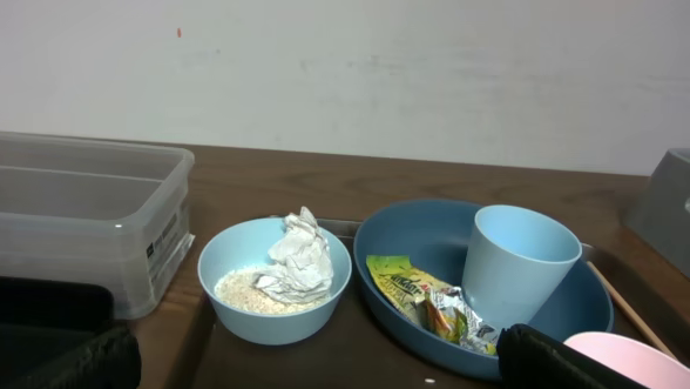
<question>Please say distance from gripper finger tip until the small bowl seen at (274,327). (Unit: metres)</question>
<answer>0.176 m.</answer>
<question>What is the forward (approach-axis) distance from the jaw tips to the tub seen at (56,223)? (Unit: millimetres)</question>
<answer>144 mm from the fingertips.</answer>
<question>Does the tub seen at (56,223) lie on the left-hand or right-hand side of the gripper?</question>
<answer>Left for the tub seen at (56,223).</answer>
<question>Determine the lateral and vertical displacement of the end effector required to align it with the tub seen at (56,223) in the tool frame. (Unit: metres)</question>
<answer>The in-plane displacement from the gripper axis to the tub seen at (56,223) amounts to 0.167 m left and 0.041 m down.</answer>
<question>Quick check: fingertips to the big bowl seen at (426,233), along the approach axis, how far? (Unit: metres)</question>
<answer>0.271 m more.</answer>
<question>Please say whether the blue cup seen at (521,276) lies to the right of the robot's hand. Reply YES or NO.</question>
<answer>YES</answer>
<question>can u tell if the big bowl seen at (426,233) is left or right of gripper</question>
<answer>For the big bowl seen at (426,233), it's right.</answer>
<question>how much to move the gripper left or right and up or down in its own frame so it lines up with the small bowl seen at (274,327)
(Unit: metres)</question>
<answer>You'd move 0.029 m left and 0.114 m down.</answer>
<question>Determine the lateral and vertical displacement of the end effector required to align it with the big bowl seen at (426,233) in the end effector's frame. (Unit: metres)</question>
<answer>Move the gripper 0.112 m right and 0.119 m down.</answer>
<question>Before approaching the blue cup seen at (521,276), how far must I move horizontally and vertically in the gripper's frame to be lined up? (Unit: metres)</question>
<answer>The alignment correction needed for the blue cup seen at (521,276) in the gripper's own frame is 0.141 m right and 0.082 m down.</answer>
